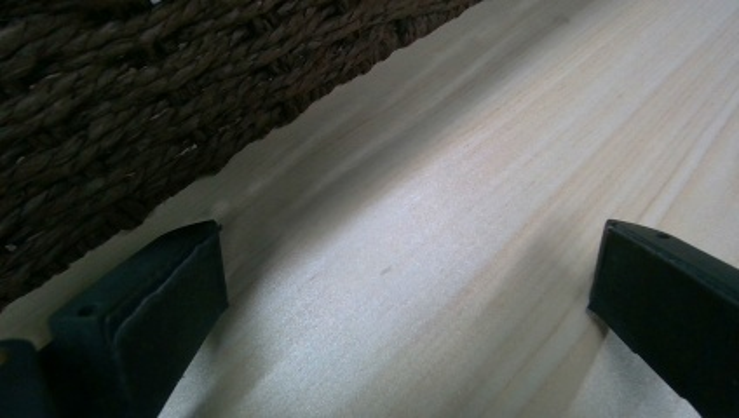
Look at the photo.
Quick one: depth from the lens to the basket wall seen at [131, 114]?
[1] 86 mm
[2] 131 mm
1
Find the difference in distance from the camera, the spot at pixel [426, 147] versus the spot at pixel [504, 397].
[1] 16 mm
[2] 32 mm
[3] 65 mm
2
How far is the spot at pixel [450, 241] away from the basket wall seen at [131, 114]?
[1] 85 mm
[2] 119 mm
1
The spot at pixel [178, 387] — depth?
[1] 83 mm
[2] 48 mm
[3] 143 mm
1
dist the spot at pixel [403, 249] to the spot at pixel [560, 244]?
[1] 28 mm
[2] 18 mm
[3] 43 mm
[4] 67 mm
3
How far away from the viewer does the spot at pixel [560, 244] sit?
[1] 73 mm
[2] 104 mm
2
